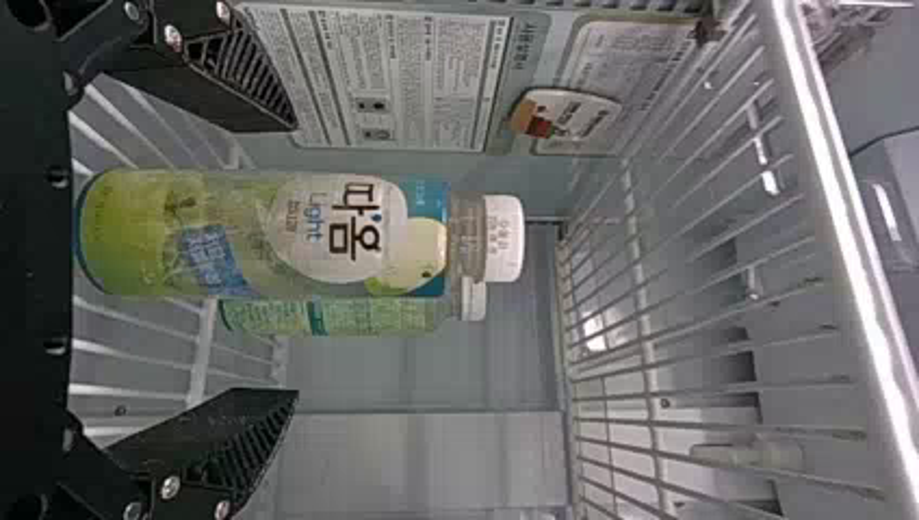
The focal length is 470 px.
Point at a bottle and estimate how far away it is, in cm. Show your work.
Location: (332, 317)
Edges: (225, 326), (486, 302)
Span in the image = √((486 − 225)² + (326 − 302)²) = 262 px
True span ≈ 17.6 cm
Distance from the camera = focal length × true span / span in the image = 470 × 17.6 / 262 = 31.6 cm
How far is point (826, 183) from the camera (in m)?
0.16
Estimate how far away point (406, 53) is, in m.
0.26
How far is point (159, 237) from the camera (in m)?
0.18
